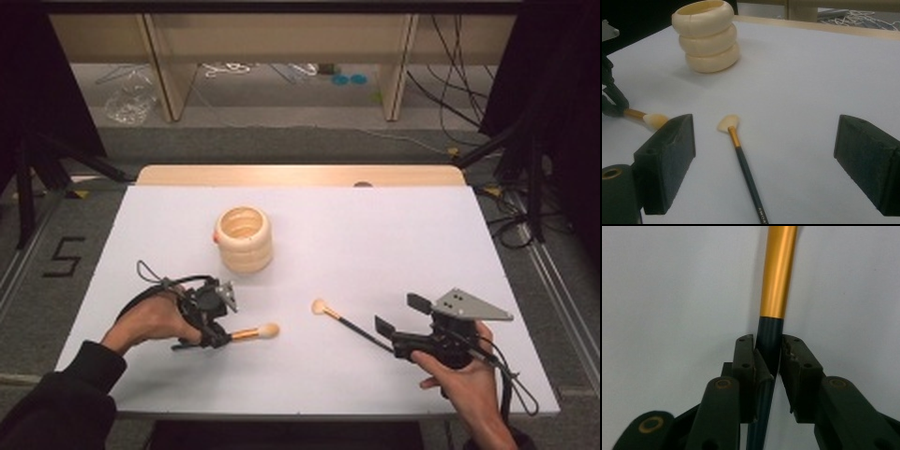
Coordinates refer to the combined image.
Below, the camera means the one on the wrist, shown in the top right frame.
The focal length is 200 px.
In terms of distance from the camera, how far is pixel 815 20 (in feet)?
6.959

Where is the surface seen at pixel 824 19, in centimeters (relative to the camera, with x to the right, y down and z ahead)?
(80.7, -102.5, 224.8)

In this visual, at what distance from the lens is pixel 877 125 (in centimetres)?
22.5

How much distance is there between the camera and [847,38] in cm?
38.9

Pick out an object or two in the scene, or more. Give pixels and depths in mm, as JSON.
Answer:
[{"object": "fan brush", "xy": [742, 159], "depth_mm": 209}]

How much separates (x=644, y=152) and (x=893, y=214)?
0.291ft

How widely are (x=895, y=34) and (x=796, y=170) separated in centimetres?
40.2

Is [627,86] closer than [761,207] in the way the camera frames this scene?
No

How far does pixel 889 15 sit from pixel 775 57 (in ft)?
7.805

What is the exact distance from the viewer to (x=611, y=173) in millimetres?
63

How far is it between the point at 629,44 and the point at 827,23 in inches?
83.90

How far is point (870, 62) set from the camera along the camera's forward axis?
320 millimetres

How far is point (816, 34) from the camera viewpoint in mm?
424

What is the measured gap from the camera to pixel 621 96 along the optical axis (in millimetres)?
300

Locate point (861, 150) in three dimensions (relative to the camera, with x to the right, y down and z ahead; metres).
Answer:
(0.044, 0.016, 0.082)

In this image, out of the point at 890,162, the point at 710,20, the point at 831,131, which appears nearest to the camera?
the point at 890,162

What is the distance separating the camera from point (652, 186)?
66mm

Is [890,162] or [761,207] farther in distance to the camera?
[761,207]
